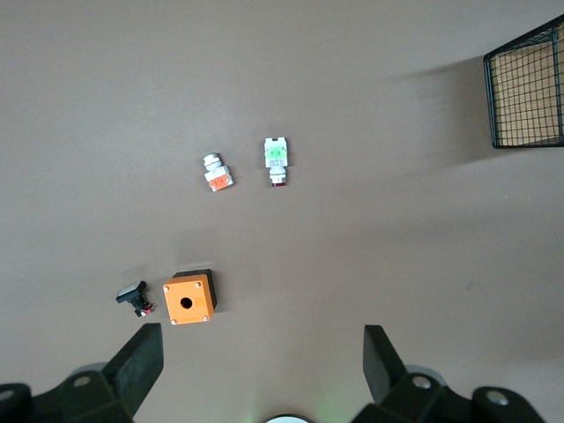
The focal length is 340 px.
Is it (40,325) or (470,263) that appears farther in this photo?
(40,325)

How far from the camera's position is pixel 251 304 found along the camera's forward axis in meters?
0.665

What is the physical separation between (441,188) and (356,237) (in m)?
0.175

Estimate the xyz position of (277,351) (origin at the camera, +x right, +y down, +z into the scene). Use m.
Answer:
(-0.015, 0.272, 0.682)

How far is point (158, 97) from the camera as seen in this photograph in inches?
23.58

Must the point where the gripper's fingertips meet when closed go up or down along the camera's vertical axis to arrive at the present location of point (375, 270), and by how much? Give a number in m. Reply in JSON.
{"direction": "down", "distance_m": 0.043}

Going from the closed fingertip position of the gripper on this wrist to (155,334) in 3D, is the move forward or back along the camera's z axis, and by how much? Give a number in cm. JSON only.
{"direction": "back", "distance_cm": 2.0}

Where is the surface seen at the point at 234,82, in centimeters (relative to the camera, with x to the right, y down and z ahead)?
(-8.7, -23.0, 59.0)

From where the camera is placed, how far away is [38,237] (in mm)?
654

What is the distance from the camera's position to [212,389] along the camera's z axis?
703mm

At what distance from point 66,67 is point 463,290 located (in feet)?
2.725

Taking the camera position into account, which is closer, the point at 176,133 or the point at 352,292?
the point at 176,133

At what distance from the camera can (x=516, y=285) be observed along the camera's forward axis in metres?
0.640

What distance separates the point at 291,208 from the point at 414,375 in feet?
1.715

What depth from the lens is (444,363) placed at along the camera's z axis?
0.674 m

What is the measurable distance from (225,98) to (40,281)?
0.513 meters

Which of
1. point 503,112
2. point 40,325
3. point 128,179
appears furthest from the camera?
point 40,325

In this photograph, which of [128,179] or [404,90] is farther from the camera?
[128,179]

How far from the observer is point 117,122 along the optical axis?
0.609 meters

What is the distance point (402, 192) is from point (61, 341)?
73.9 cm

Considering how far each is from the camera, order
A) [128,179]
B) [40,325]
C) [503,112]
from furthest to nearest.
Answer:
[40,325] > [128,179] > [503,112]

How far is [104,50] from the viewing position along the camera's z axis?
588mm

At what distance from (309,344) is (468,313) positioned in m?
0.312

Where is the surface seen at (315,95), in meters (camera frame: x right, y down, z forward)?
(0.052, -0.207, 0.590)

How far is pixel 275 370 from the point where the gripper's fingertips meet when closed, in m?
0.583

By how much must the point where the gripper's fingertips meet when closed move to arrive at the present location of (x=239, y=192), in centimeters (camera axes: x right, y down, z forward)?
(-7.3, -10.4, 46.1)

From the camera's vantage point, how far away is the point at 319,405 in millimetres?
701
